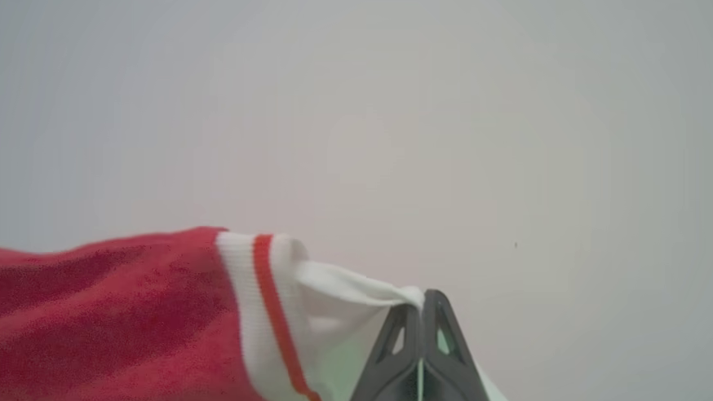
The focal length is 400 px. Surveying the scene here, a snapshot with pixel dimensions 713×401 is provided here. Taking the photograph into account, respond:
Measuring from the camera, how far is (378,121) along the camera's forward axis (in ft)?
0.840

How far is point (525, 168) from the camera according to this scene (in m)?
0.242

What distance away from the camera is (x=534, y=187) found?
0.241m

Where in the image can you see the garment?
[85,363]

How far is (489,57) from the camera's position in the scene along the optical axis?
0.809ft
